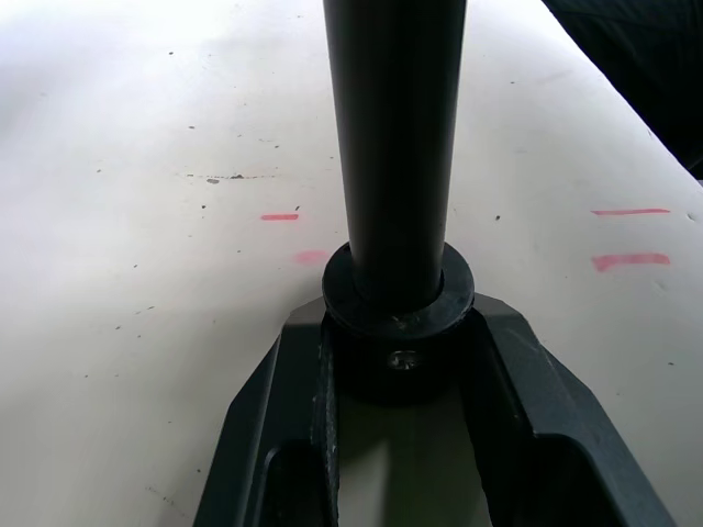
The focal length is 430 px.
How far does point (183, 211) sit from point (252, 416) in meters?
0.091

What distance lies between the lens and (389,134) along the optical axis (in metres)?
0.056

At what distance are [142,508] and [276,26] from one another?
230mm

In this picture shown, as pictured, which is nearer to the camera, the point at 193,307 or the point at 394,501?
the point at 394,501

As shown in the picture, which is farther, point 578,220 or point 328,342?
point 578,220

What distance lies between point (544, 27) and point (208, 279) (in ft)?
0.729

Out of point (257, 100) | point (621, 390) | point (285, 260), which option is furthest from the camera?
point (257, 100)

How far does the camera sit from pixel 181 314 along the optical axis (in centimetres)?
10.8

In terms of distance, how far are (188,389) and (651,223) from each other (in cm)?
13.5

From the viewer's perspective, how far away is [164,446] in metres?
0.086

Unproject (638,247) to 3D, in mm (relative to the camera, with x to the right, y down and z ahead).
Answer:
(80, -3, 121)

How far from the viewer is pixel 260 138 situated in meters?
0.164

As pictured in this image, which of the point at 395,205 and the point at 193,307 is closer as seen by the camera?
the point at 395,205

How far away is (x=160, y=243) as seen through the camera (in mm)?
126

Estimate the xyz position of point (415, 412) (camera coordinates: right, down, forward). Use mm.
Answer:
(13, 31, 88)

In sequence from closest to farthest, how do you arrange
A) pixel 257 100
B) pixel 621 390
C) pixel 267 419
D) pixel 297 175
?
pixel 267 419, pixel 621 390, pixel 297 175, pixel 257 100

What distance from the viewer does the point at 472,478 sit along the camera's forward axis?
0.265 feet

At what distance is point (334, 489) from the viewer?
67mm

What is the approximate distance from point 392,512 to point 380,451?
1.1 centimetres

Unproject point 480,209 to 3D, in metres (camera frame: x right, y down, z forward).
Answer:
(0.039, -0.015, 0.132)

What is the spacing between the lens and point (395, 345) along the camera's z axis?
2.83 inches

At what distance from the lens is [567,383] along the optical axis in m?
0.064
